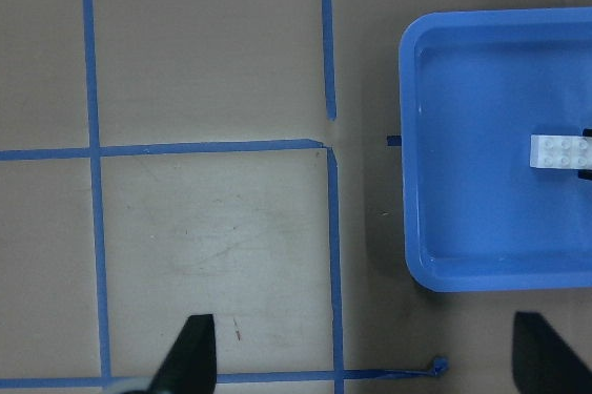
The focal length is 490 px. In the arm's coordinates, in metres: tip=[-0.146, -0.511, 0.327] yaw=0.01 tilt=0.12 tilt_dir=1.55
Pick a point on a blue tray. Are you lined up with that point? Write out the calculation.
Blue tray: at (492, 78)
Spot straight below the gripper: (342, 201)
Error right in the image: about 0.152 m
Error up in the image: about 0.122 m
Image right, in the arm's axes = (cos(yaw), sin(yaw)) = (cos(0.01), sin(0.01)) = (1.000, 0.010)
Image up, in the arm's axes = (-sin(yaw), cos(yaw)) = (-0.010, 1.000)
Move = error right * image right + error up * image up = 0.152 * (1.000, 0.010) + 0.122 * (-0.010, 1.000) = (0.151, 0.124) m
Goal = tip + move = (-0.146, -0.511) + (0.151, 0.124) = (0.005, -0.387) m
Length of the move = sqrt(0.151^2 + 0.124^2) = 0.195 m
Lined up (within 0.02 m)? 0.195 >= 0.02, so no
